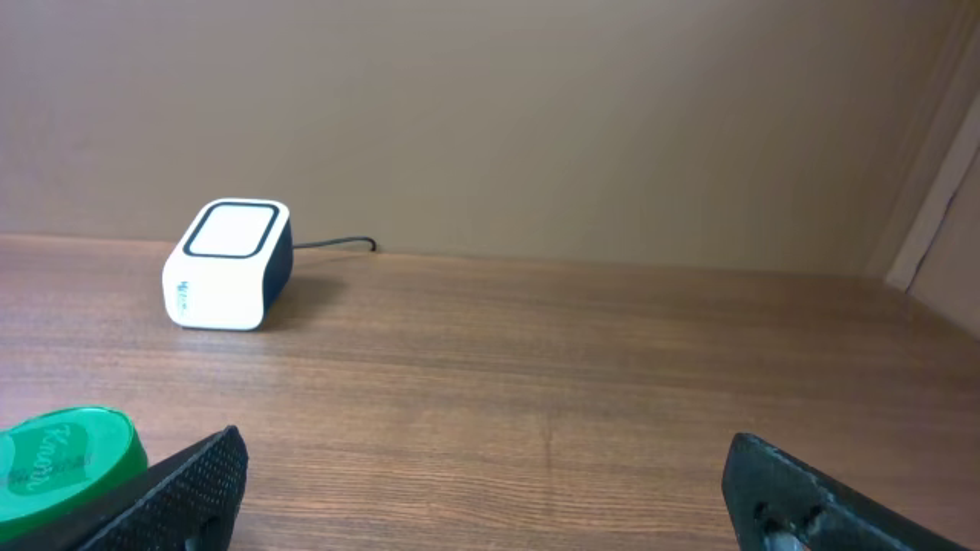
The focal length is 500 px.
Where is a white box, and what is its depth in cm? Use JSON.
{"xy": [230, 264], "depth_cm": 44.3}
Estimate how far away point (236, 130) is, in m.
0.569
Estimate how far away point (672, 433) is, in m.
0.368
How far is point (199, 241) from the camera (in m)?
0.461
